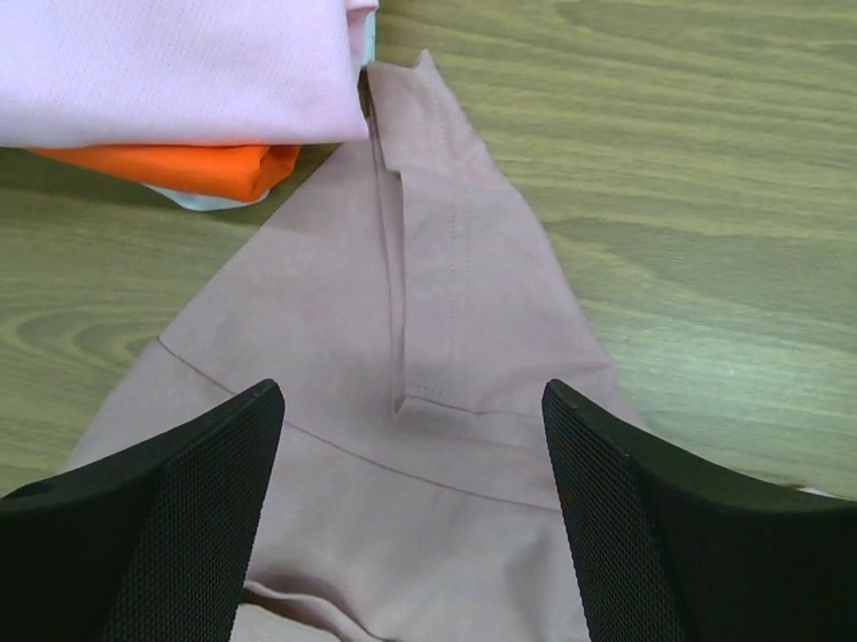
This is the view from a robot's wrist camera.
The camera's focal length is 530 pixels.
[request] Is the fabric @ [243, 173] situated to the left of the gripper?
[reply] yes
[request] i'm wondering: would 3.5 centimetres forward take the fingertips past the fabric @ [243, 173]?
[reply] no
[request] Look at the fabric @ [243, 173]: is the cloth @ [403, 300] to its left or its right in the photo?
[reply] right
